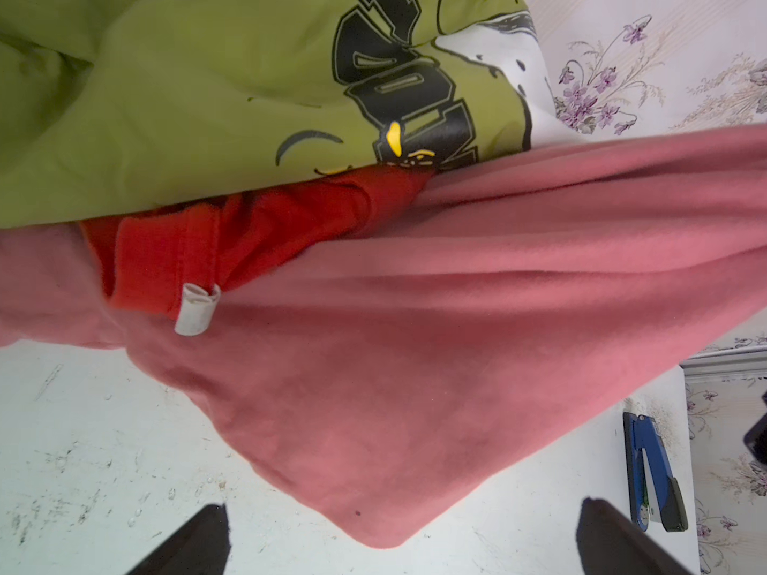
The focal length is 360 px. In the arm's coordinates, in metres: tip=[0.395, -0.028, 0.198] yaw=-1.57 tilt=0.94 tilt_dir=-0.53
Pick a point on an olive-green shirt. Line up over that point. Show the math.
Olive-green shirt: pixel (122, 111)
Going straight down, the gripper lands at: (242, 473)
Offset right in the picture ≈ -0.086 m
Offset up in the picture ≈ 0.139 m
Picture right, in the arm's axes = (cos(yaw), sin(yaw)) = (cos(-1.57), sin(-1.57)) = (0.001, -1.000)
Picture up, in the arm's axes = (-sin(yaw), cos(yaw)) = (1.000, 0.001)
Move = offset right · picture right + offset up · picture up = -0.086 · (0.001, -1.000) + 0.139 · (1.000, 0.001) = (0.139, 0.086) m
New position = tip + move = (0.395, -0.028) + (0.139, 0.086) = (0.534, 0.058) m
Distance to move = √(0.139² + 0.086²) = 0.163 m
Lined up before the move (within 0.02 m)? 0.163 ≥ 0.02, so no
